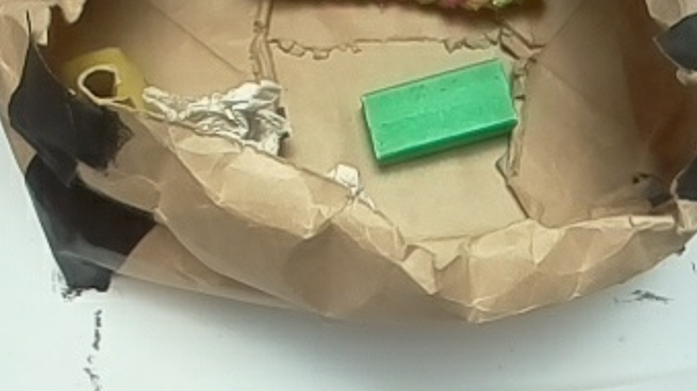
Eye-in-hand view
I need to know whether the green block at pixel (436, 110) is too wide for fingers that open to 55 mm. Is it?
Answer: No.
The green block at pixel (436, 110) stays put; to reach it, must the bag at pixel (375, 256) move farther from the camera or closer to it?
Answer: Farther.
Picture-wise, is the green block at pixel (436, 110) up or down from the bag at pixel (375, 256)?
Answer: Up.
